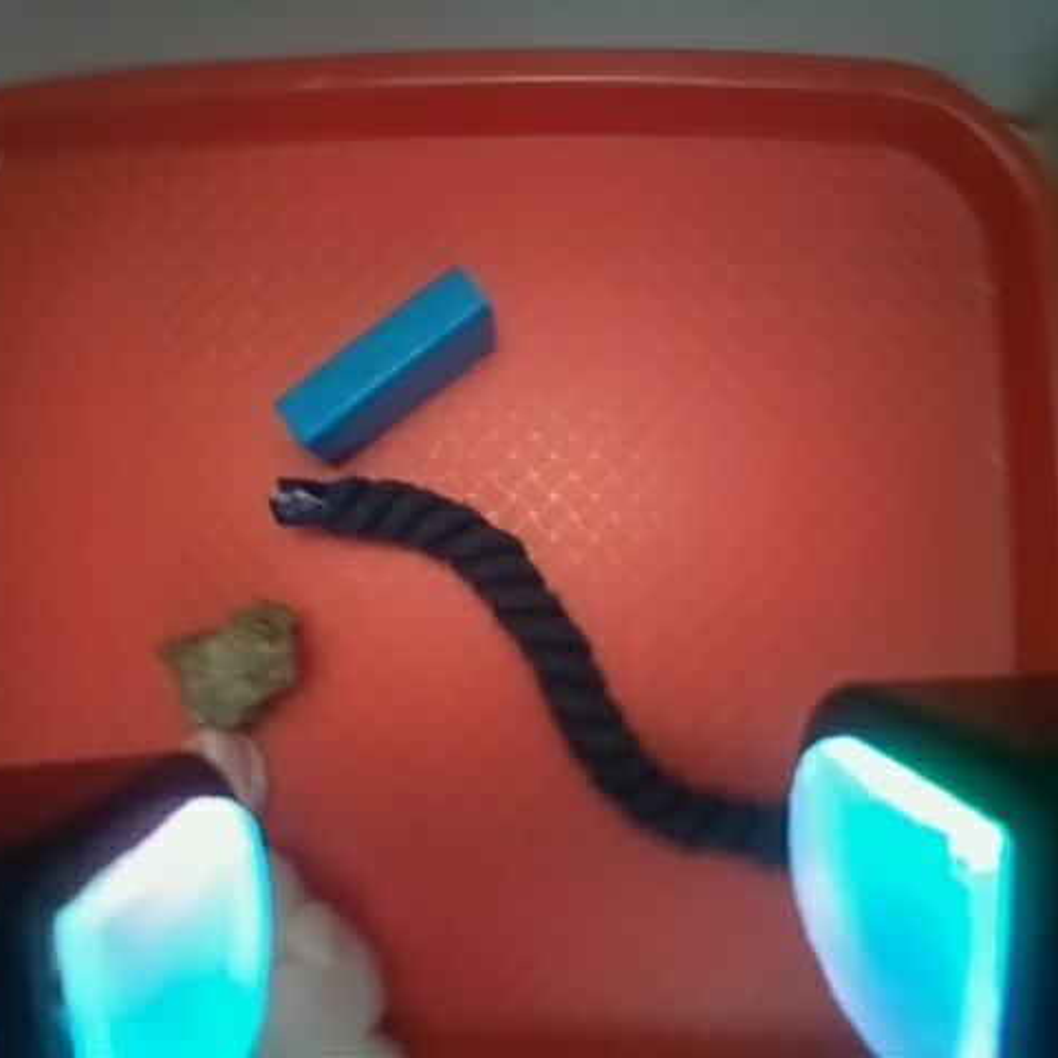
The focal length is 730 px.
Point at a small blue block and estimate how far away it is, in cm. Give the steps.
Pixel: (355, 397)
Endpoints: (297, 440), (484, 299)
Span in the image = √((484 - 297)² + (440 - 299)²) = 234 px
Real span ≈ 6.1 cm
Depth = focal length · real span / span in the image = 730 · 6.1 / 234 = 19.0 cm
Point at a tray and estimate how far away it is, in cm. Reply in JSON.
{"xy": [772, 417], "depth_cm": 21.3}
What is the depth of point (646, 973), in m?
0.202
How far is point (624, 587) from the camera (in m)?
0.210
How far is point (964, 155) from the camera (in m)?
0.214
